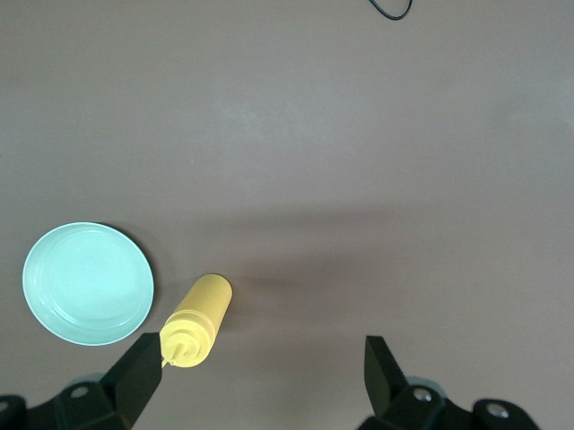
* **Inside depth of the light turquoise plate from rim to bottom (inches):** 0.7
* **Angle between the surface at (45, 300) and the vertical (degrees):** 60
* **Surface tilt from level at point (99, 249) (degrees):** 2
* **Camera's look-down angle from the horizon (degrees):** 82
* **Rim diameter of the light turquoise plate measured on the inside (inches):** 7.3
